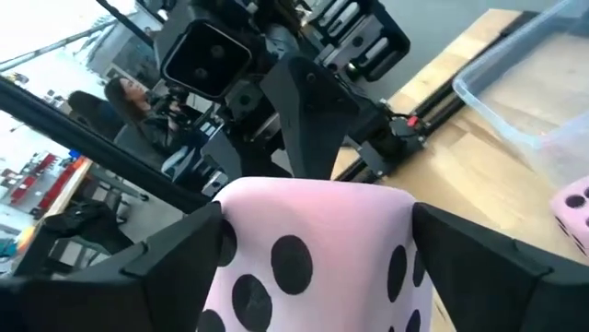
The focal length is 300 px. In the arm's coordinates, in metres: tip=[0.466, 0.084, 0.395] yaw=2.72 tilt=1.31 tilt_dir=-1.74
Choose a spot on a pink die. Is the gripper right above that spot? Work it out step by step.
Pink die: at (319, 273)
Spot straight below the gripper: (321, 214)
Gap right in the image ≈ -0.001 m
Gap up in the image ≈ -0.024 m
Image right, in the arm's axes = (cos(yaw), sin(yaw)) = (cos(2.72), sin(2.72)) = (-0.912, 0.409)
Image up, in the arm's axes = (-sin(yaw), cos(yaw)) = (-0.409, -0.912)
Move = gap right × image right + gap up × image up = -0.001 × (-0.912, 0.409) + (-0.024) × (-0.409, -0.912) = (0.011, 0.021) m
New position = tip + move = (0.466, 0.084) + (0.011, 0.021) = (0.477, 0.105) m
Length of the move = √(0.011² + 0.021²) = 0.024 m
Lined up (within 0.02 m)? 0.024 ≥ 0.02, so no
